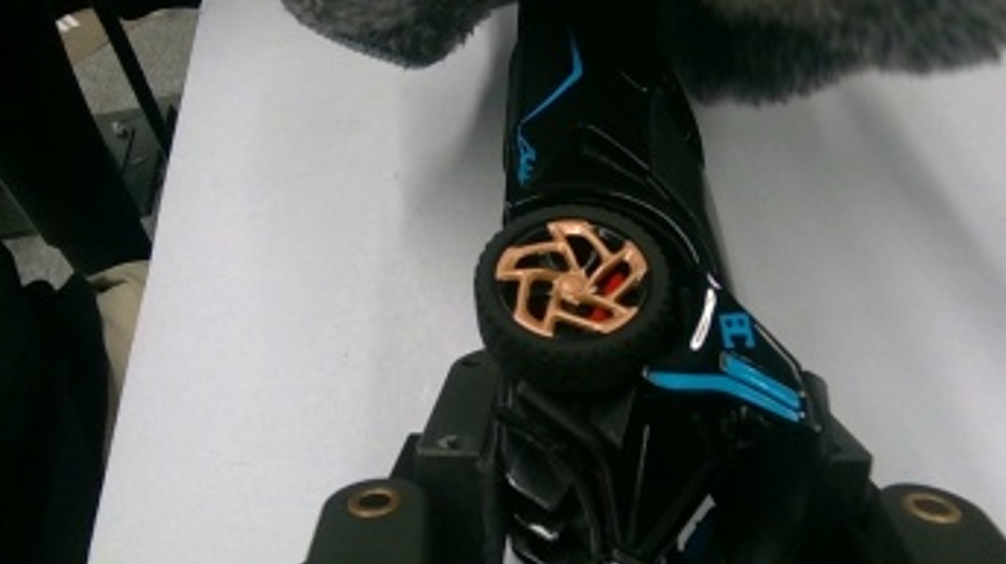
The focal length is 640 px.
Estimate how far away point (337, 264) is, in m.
0.161
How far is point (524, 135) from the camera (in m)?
0.097
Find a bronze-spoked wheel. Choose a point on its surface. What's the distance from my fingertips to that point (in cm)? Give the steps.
Where the fingertips would meet: at (599, 387), depth ≈ 11.2 cm
Bronze-spoked wheel: at (574, 270), depth ≈ 7.6 cm
Ahead = object depth − fingertip depth = 7.6 − 11.2 = -3.6 cm
Right of the fingertips ≈ -0.6 cm
Down from the fingertips ≈ -1.6 cm
Distance = √(ahead² + right² + down²) = √((-3.6)² + (-0.6)² + (-1.6)²) = 4.0 cm
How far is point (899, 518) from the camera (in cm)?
6.4
